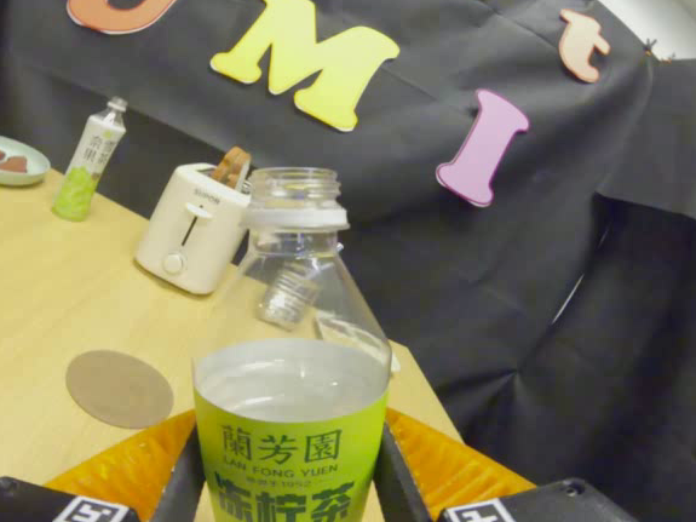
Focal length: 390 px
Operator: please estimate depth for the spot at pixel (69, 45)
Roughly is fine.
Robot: around 56 centimeters
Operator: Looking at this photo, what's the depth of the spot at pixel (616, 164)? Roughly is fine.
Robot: around 88 centimeters
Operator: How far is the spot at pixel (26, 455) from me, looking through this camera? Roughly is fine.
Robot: around 15 centimeters
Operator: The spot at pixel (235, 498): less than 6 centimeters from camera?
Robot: nope
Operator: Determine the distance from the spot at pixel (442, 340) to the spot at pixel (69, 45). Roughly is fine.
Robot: around 119 centimeters
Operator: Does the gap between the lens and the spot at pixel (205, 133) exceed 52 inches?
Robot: nope
